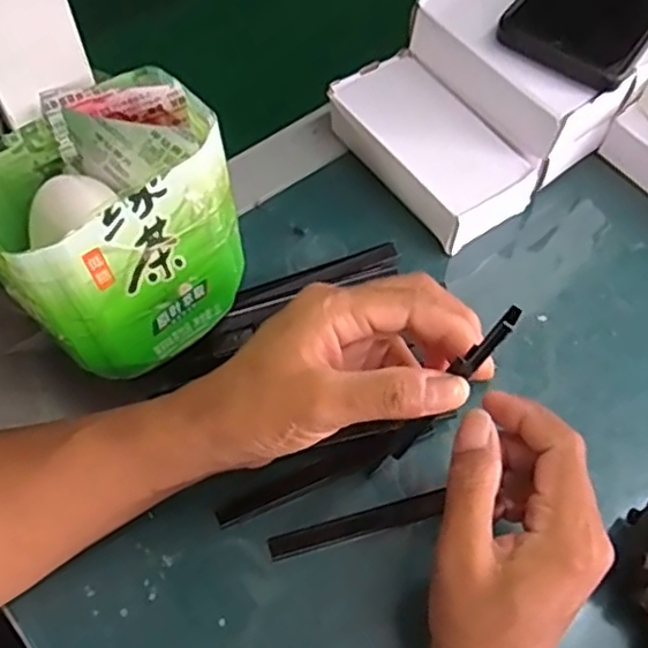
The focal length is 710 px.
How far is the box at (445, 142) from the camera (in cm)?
43.4
